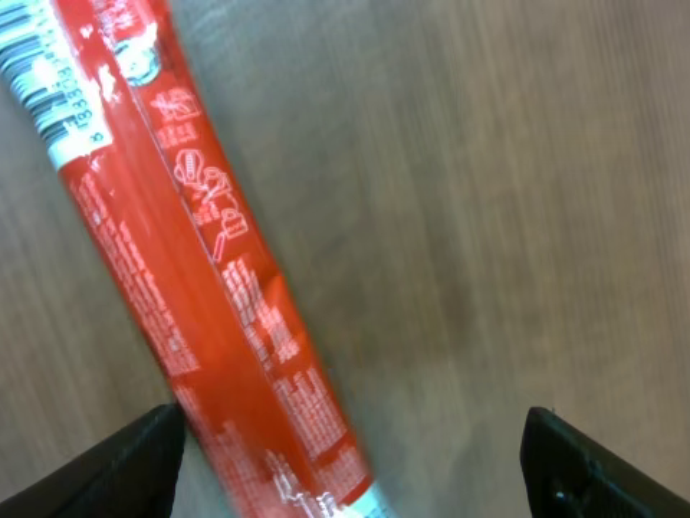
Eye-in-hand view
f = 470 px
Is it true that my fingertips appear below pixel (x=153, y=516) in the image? No.
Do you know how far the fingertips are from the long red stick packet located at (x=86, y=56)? My estimate: 3.4 inches.
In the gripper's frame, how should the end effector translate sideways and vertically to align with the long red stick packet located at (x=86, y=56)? It's 1.8 inches to the left and 2.7 inches up.
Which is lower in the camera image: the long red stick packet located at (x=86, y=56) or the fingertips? In the camera image, the fingertips appear lower than the long red stick packet located at (x=86, y=56).
